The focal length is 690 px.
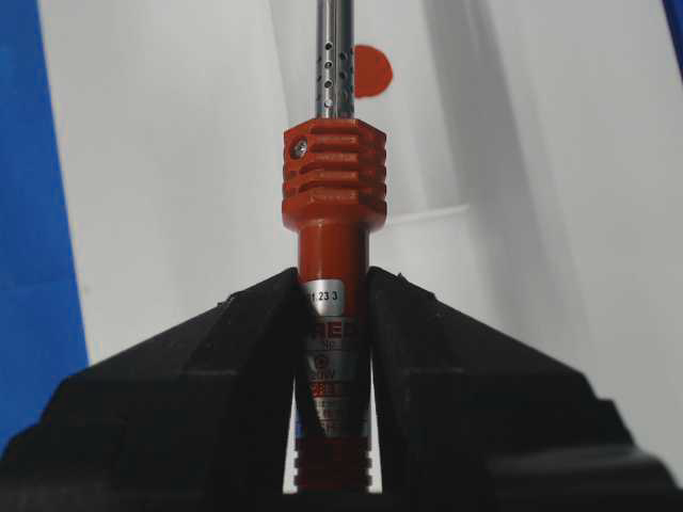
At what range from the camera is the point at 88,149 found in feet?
0.83

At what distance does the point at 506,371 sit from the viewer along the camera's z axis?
0.267 feet

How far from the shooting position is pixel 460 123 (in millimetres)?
242

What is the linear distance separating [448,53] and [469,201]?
5.4cm

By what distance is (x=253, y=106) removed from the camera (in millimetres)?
250

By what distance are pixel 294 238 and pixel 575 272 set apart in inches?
3.81

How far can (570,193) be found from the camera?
0.24 m

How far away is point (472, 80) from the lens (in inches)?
9.61

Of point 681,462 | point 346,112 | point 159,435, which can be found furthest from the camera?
point 681,462

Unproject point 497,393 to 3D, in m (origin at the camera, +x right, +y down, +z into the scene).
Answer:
(0.018, 0.014, 0.077)

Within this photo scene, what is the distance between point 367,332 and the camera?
0.15 metres

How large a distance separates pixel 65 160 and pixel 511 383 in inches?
8.61

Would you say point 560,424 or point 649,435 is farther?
point 649,435

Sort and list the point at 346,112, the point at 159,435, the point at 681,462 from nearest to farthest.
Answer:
the point at 159,435
the point at 346,112
the point at 681,462

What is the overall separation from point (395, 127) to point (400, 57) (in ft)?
0.08

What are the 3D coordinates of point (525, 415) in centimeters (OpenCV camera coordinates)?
(2.0, 1.6, 7.4)

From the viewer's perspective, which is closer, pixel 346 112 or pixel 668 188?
pixel 346 112

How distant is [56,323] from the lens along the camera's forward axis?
0.25 metres

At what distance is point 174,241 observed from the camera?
24.7 cm

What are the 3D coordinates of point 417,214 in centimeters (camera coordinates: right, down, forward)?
(2.6, -1.7, 22.6)

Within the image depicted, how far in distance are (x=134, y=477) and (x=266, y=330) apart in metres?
0.04

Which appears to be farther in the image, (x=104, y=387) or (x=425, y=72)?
(x=425, y=72)

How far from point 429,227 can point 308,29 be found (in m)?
0.08
